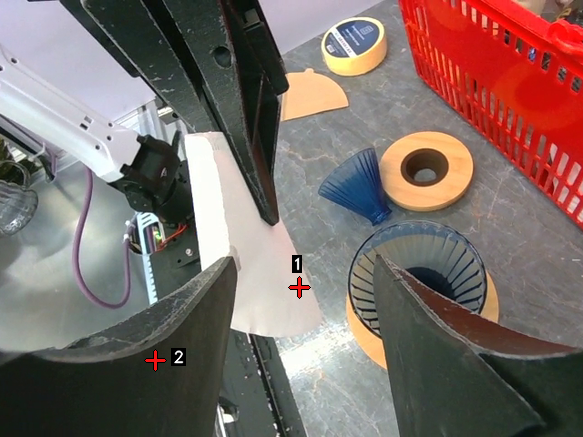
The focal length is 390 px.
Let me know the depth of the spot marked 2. Approximately 7.2 centimeters.
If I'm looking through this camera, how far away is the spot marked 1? Approximately 21.5 centimeters.
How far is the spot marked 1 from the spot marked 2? Approximately 14.6 centimeters.
